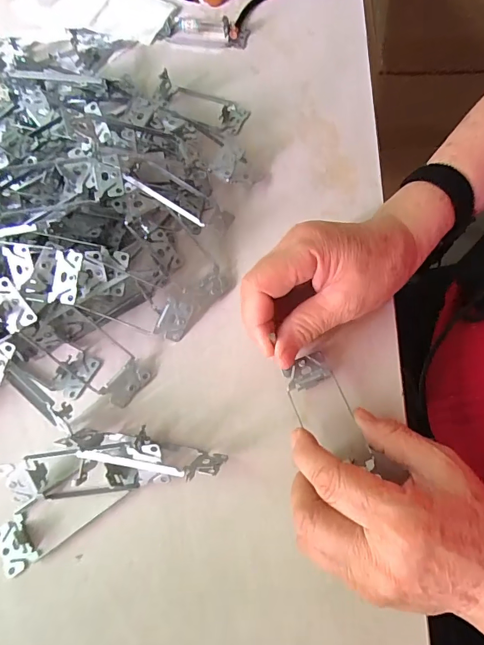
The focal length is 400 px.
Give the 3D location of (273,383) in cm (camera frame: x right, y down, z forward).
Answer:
(2.9, 4.5, 30.0)

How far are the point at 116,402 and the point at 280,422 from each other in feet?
0.401

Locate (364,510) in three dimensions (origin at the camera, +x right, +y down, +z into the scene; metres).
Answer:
(0.068, 0.100, 0.208)

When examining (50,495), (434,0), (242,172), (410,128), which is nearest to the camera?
(50,495)

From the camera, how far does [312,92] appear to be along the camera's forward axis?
395 mm

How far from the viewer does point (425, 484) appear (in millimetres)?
222

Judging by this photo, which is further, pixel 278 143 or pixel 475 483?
pixel 278 143

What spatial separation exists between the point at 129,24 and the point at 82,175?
25.8cm

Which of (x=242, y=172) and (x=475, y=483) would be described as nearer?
(x=475, y=483)

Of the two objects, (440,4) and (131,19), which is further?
(440,4)

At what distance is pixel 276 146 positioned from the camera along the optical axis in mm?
382

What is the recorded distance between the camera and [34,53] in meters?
0.487

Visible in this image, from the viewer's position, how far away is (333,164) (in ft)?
1.206

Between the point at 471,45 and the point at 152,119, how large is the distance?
0.688m

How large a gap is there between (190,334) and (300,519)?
0.536ft

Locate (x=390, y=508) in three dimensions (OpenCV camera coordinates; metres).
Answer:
(0.080, 0.097, 0.201)

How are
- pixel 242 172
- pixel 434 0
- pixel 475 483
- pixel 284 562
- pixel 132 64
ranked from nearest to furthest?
pixel 475 483 < pixel 284 562 < pixel 242 172 < pixel 132 64 < pixel 434 0

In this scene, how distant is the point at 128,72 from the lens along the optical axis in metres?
0.438

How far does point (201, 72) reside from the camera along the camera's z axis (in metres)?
0.436

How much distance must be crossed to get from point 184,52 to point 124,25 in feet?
0.254

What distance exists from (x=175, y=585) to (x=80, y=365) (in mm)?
170

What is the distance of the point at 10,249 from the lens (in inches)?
12.45

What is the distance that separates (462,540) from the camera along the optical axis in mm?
195
